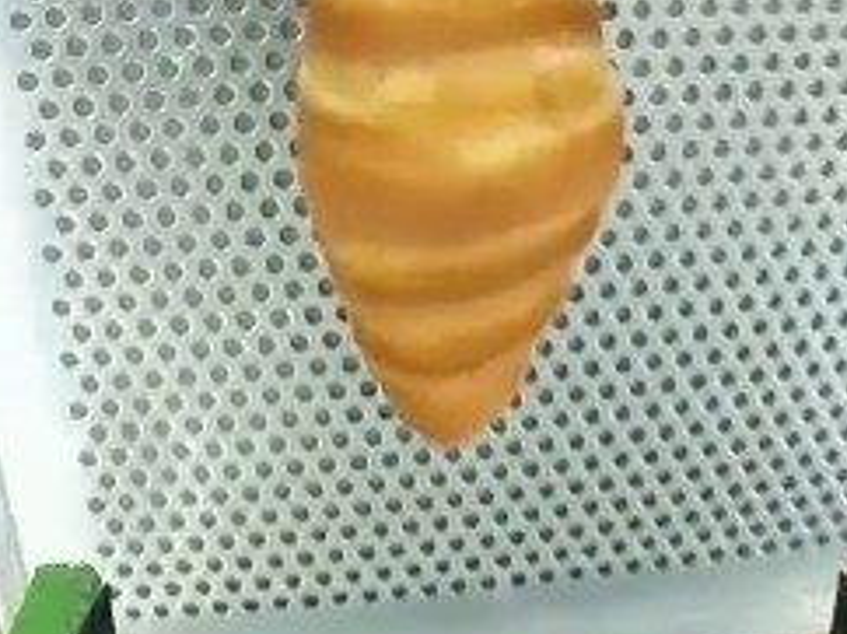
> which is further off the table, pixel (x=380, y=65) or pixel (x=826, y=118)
Pixel (x=380, y=65)
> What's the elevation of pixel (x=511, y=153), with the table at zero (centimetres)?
Around 4.9 cm
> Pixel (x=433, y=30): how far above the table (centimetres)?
Around 4.3 cm
